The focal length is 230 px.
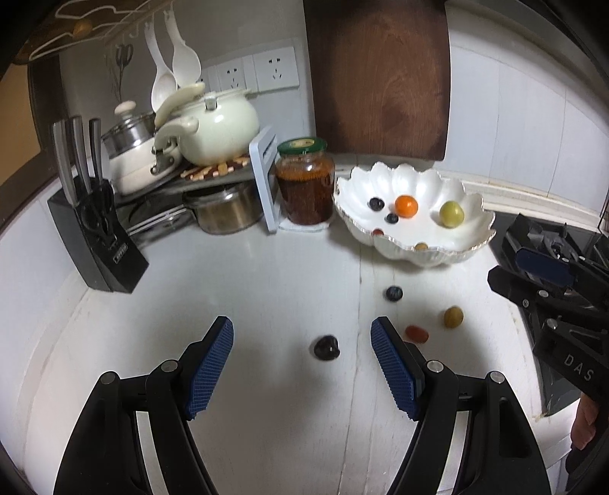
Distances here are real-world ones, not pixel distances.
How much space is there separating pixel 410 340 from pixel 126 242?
48.0 cm

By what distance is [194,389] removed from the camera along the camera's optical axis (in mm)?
65

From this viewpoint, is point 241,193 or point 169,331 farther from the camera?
point 241,193

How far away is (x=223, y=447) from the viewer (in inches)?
6.69

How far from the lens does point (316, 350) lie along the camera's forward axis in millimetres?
232

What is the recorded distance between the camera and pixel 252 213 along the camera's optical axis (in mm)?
428

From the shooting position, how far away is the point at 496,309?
23.8 cm

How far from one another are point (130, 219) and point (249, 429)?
0.53 meters

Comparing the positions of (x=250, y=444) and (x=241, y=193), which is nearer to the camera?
(x=250, y=444)

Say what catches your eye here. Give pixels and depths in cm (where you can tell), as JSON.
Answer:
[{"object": "green lid", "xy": [302, 146], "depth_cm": 33.5}, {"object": "black knife block", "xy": [95, 229]}, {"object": "dark fruit", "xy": [326, 347], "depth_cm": 22.9}, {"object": "blueberry", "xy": [393, 293], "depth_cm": 27.7}, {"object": "wooden cutting board", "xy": [381, 76], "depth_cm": 30.8}, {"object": "yellow fruit", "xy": [453, 316], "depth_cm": 22.9}]

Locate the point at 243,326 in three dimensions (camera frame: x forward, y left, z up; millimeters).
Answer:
(284, 74, -87)

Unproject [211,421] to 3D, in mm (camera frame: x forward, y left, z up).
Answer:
(192, 96, -175)

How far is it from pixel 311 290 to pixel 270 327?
76mm

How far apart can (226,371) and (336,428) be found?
0.452 ft

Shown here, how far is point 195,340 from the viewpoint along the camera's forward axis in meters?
0.27

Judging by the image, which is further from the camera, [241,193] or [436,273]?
[241,193]

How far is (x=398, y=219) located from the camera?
38.2cm

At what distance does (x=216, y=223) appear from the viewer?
1.356ft
